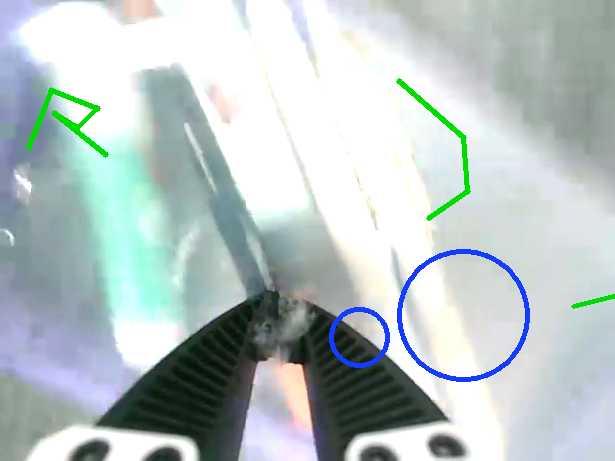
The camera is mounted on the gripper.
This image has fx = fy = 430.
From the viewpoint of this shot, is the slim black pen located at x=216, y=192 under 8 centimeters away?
No.
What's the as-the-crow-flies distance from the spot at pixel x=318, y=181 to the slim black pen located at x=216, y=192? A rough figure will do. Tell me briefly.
approx 3 centimeters
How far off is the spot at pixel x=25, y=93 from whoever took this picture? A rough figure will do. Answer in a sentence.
It's roughly 12 centimeters from the lens.
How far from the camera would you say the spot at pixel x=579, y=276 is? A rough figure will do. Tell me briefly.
About 13 centimeters from the camera.
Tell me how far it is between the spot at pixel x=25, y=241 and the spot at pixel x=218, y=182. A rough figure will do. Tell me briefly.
Somewhere around 6 centimeters.
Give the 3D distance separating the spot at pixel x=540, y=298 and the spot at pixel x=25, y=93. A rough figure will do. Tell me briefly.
About 16 centimeters apart.
